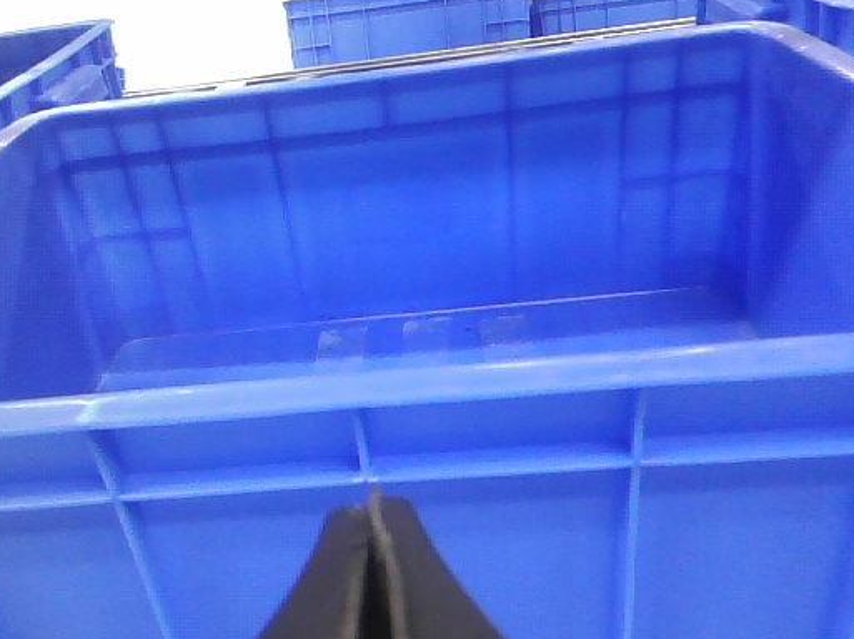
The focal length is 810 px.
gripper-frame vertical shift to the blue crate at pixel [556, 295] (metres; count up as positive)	-0.081
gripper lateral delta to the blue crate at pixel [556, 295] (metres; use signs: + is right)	0.126
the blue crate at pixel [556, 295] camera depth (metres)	0.515
